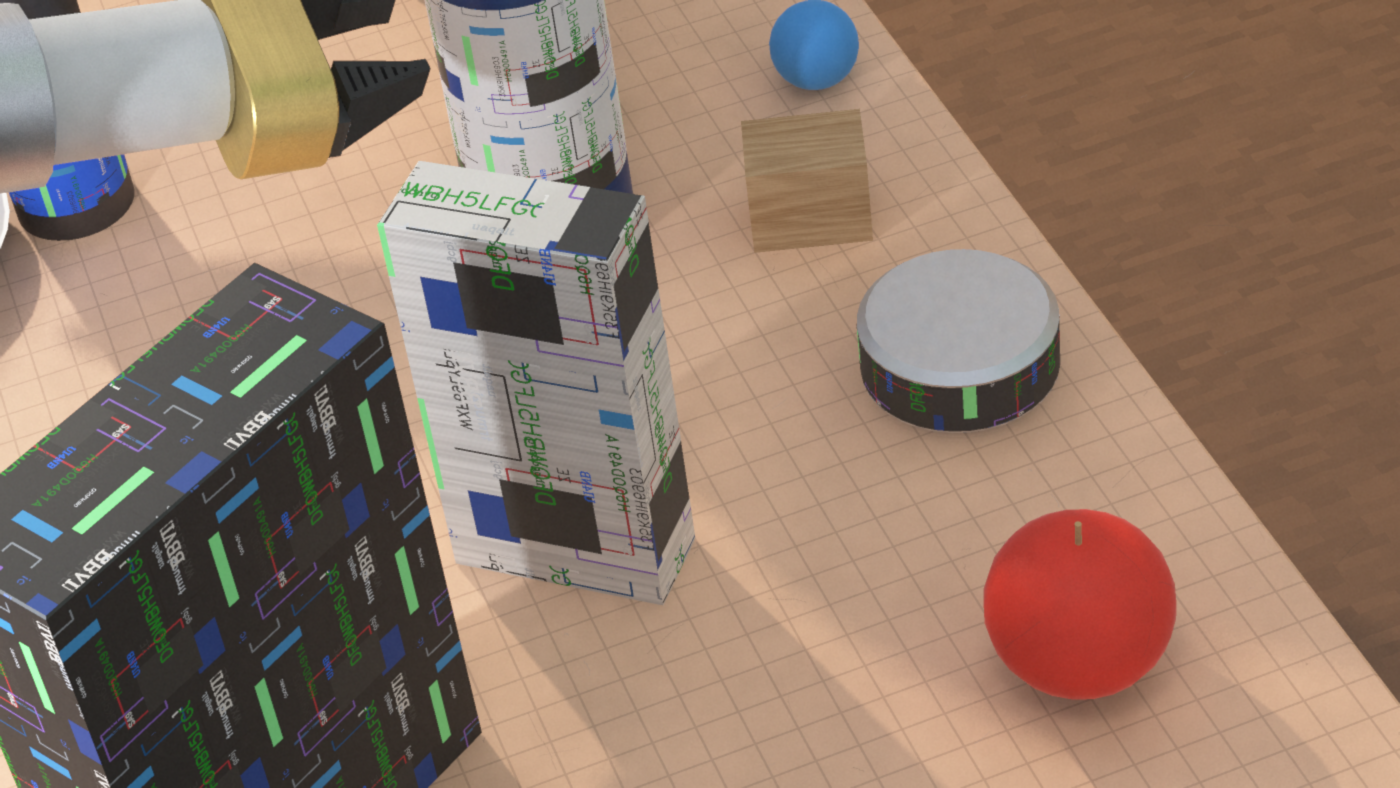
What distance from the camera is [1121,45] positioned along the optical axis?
97.14 inches

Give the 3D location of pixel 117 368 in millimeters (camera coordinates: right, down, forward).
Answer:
(-260, -11, 1291)

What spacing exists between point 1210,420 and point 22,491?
1.344 metres

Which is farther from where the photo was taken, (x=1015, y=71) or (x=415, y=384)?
(x=1015, y=71)

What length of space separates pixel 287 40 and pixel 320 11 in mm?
47

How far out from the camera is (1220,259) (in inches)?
88.88

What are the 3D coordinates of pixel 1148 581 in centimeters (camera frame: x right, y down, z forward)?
(16.5, 6.9, 106.1)

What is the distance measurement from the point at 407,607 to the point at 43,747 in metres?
0.146

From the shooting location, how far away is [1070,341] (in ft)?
4.071

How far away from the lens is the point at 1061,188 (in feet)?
7.673

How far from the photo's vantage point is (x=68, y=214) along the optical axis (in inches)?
53.16

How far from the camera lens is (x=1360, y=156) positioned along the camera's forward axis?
2330 mm

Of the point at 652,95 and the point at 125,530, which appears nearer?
the point at 125,530

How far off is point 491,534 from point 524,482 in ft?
0.131

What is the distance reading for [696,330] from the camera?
4.168 feet

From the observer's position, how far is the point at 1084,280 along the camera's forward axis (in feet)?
7.401
